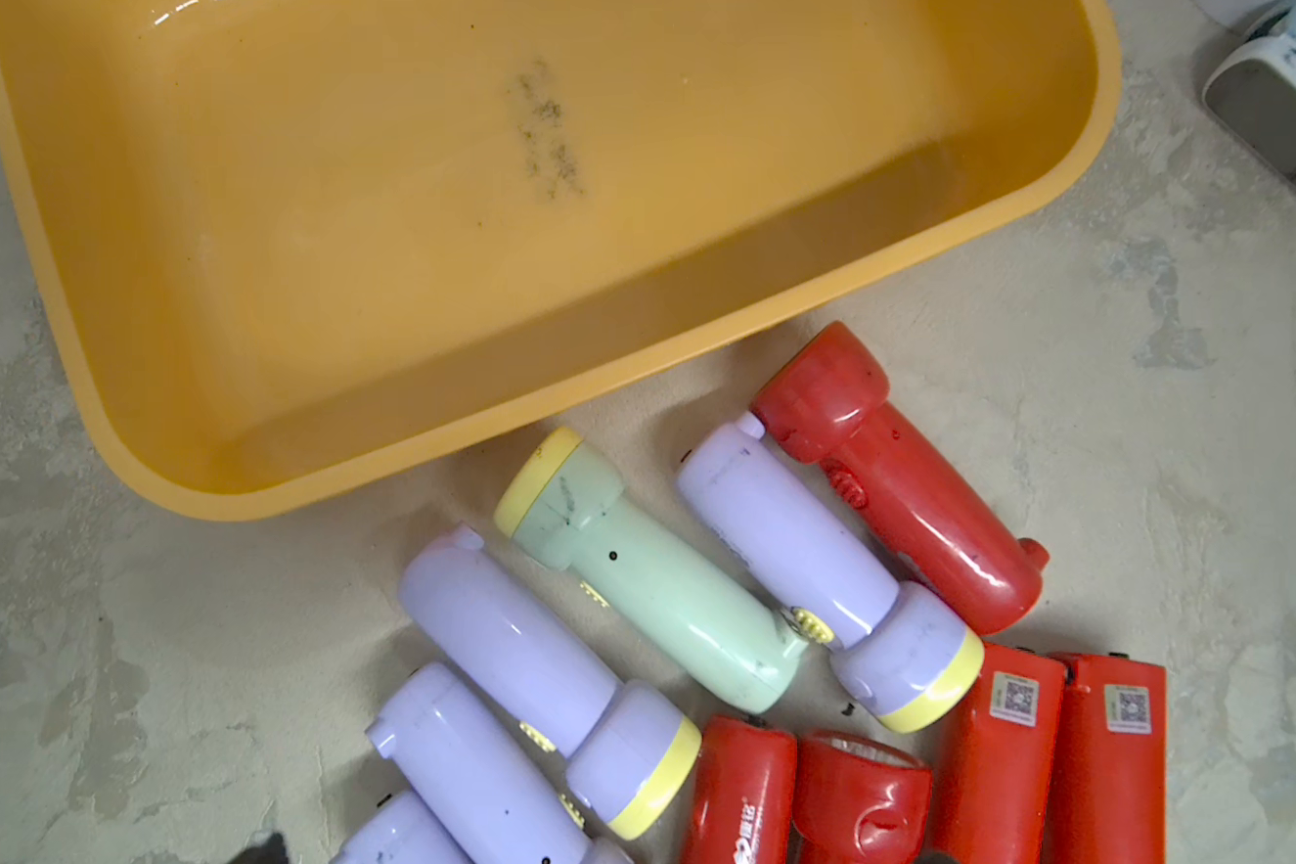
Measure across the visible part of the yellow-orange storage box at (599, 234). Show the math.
True span ≈ 30.7 cm
Edges: (24, 234), (984, 234)
Span in the image = 984 − 24 = 960 px
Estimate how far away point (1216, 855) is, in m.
0.26
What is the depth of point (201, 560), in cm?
27.0
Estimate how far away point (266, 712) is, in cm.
26.3
